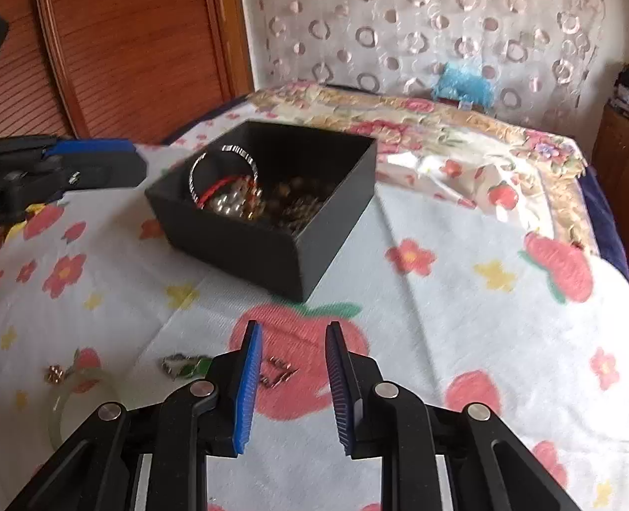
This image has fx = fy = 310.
From the camera, how far is the flowered bedspread at <444, 269>? The depth is 0.199 m.
camera to the black jewelry box at <265, 199> distance pls Somewhere near 0.222 m.
dist the flowered bedspread at <444, 269> to the bed sheet at <444, 318>? 0.041 m or so.
Give me the range from the camera to the bed sheet at <444, 318>. Close to 0.173 m.
From where this photo was taken, how far away is the surface at <263, 68>? Approximately 1.972 m.
closer one? the surface at <488, 128> / the surface at <157, 335> I'd say the surface at <157, 335>.
